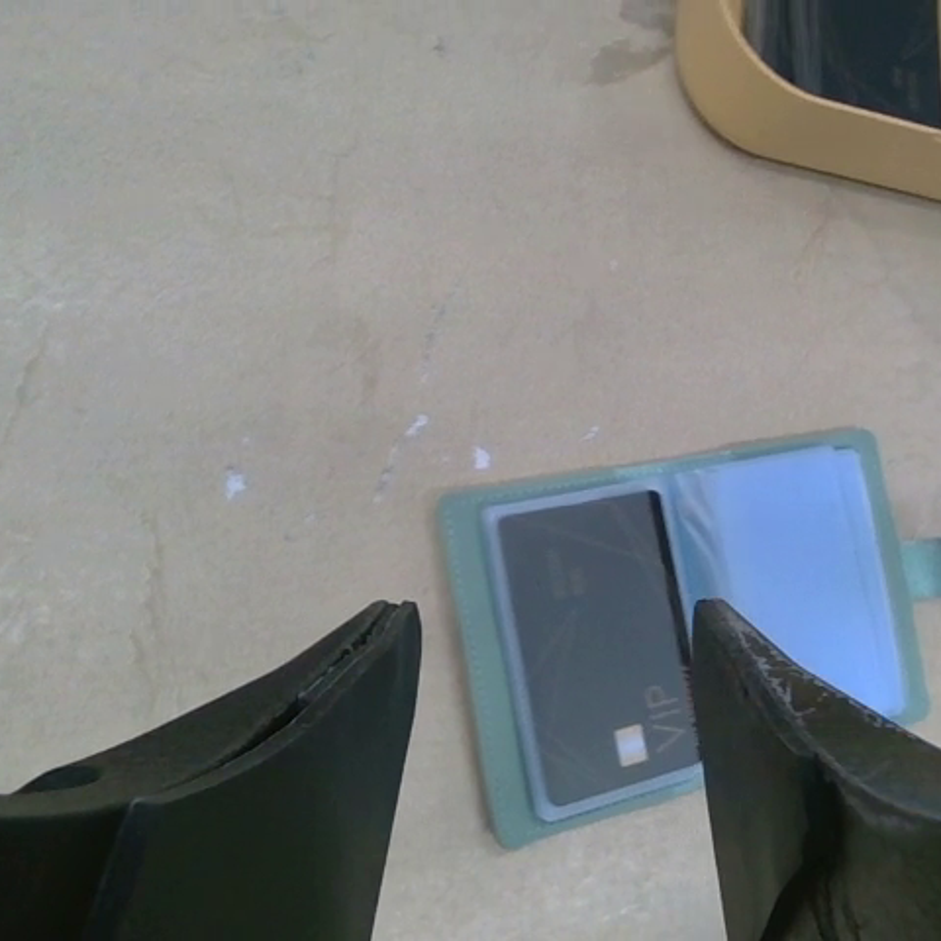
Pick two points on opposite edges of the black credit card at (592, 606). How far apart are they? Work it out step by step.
Physical size ~ 8.7 cm
Endpoints: (578, 502), (619, 791)
Size in pixels = sqrt((619 - 578)**2 + (791 - 502)**2) = 292 px
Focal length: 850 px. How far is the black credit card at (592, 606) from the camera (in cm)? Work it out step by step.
Distance = focal length * physical size / size in pixels = 850 * 8.7 / 292 = 25.3 cm
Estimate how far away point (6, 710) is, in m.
0.21
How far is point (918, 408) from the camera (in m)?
0.32
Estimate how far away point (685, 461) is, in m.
0.28
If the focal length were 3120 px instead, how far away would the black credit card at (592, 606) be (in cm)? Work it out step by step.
Distance = focal length * physical size / size in pixels = 3120 * 8.7 / 292 = 93.0 cm
